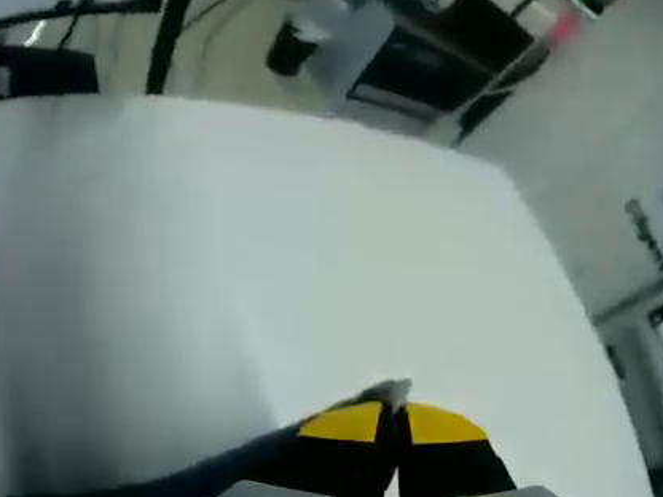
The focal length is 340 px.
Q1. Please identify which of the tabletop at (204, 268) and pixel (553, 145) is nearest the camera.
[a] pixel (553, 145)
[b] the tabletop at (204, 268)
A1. b

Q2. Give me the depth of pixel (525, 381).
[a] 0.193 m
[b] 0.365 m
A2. b

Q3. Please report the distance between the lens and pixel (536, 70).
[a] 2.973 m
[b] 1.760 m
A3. b

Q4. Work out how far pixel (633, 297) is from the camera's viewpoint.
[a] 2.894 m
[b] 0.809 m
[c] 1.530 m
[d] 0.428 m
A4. c

